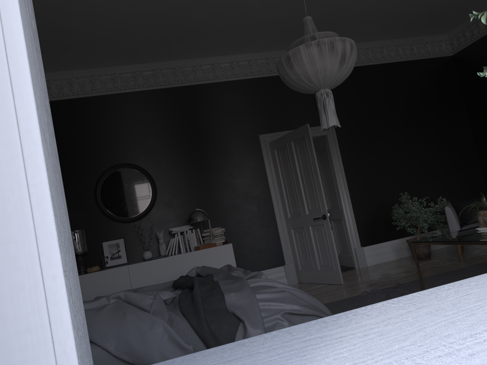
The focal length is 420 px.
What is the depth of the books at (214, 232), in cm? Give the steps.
Opposite edges: (201, 233), (225, 230)
Physical size ≈ 36.2 cm
Size in pixels = √((225 - 201)² + (233 - 230)²) = 24 px
Depth = focal length × physical size / size in pixels = 420 × 36.2 / 24 = 633.5 cm
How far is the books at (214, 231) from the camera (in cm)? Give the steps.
Opposite edges: (201, 231), (224, 229)
Physical size ≈ 35.4 cm
Size in pixels = √((224 - 201)² + (231 - 229)²) = 23 px
Depth = focal length × physical size / size in pixels = 420 × 35.4 / 23 = 646.4 cm
